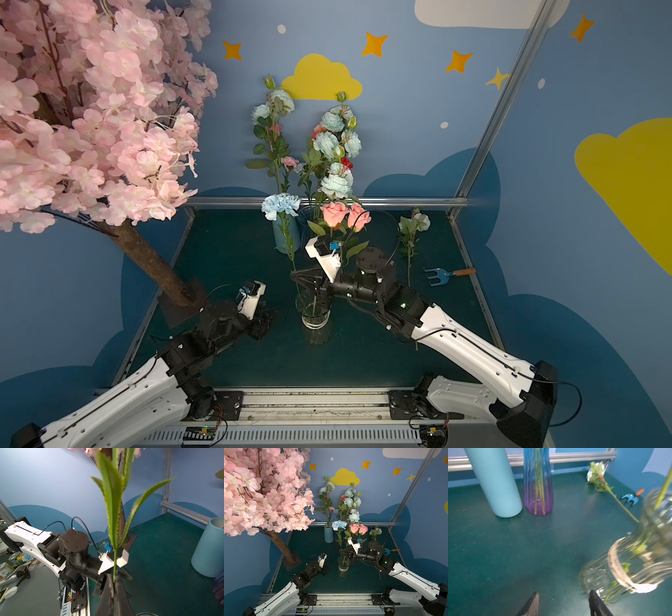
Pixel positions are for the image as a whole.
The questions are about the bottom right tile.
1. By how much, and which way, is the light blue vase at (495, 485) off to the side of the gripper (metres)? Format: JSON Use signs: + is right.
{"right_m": -0.17}
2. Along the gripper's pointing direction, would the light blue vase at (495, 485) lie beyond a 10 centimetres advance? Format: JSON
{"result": true}
